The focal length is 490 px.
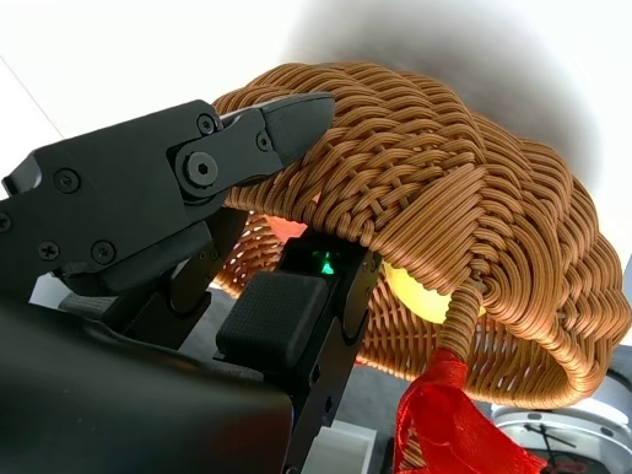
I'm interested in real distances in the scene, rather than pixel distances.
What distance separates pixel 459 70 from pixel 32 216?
188mm

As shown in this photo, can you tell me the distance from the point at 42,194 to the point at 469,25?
179 millimetres

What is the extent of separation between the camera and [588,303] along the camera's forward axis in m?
0.169

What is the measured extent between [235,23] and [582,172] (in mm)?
178

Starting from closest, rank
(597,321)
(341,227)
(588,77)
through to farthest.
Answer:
(341,227) < (597,321) < (588,77)

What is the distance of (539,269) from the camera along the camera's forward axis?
151 millimetres

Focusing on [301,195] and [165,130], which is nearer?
[165,130]

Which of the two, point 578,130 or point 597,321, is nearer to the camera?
point 597,321

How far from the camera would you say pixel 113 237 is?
78 mm

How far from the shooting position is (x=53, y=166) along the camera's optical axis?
0.074m

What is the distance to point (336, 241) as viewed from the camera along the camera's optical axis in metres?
0.134

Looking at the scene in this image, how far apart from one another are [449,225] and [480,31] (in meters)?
0.100

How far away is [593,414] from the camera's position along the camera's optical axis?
1.243m

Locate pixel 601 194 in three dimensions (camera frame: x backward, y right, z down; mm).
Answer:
(-246, 142, -21)

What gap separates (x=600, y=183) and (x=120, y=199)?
23.7cm

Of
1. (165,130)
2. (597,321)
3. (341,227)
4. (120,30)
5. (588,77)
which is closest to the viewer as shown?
(165,130)

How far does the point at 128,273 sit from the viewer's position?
0.082 metres

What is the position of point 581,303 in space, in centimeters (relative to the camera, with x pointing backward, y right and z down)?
(-16.8, 9.1, 2.3)

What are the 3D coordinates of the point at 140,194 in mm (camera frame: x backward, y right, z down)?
(-81, -30, -7)

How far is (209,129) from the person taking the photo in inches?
3.57

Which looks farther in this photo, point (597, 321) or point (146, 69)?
point (146, 69)

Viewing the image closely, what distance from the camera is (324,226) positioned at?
0.132 metres

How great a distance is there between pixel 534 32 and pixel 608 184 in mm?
92
